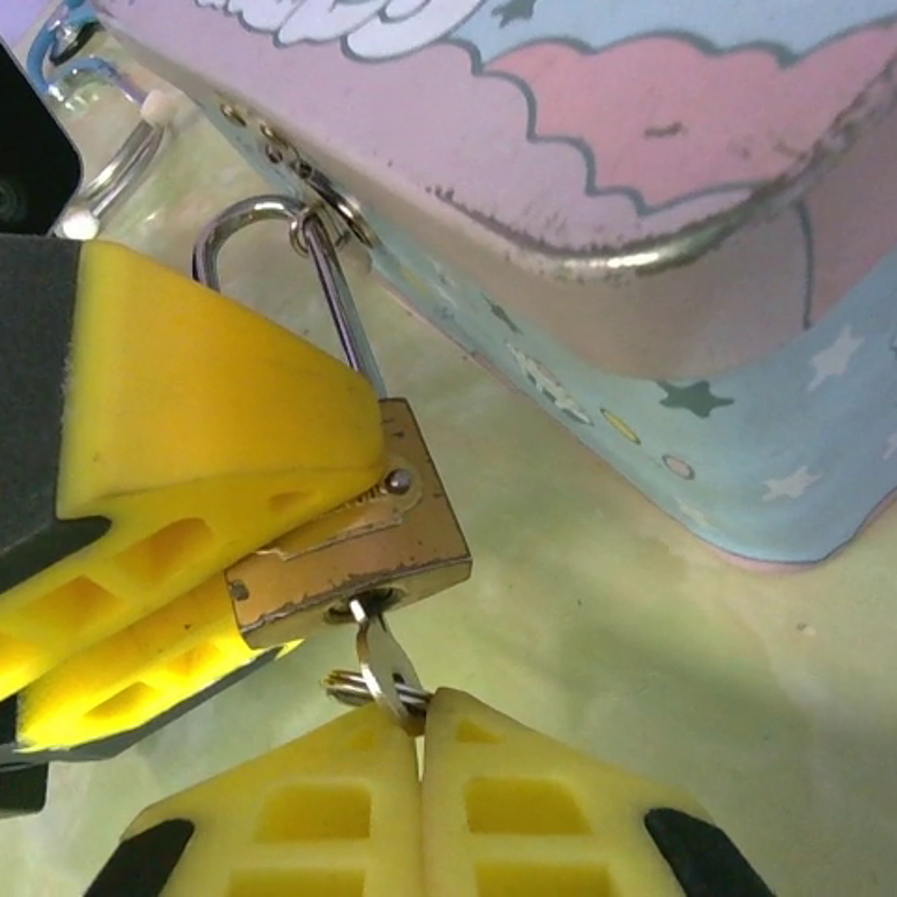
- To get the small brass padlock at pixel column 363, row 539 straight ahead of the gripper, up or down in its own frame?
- Up
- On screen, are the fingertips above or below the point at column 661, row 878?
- Above
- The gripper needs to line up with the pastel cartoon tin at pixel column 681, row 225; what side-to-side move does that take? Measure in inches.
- Right 0.7 in
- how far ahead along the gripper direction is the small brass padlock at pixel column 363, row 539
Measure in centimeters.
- 0.7 cm
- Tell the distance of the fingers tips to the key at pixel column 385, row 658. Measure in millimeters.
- 12 mm
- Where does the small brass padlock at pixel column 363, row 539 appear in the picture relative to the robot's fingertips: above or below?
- Above
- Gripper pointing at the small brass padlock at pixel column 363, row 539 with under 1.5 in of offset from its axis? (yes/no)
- Yes
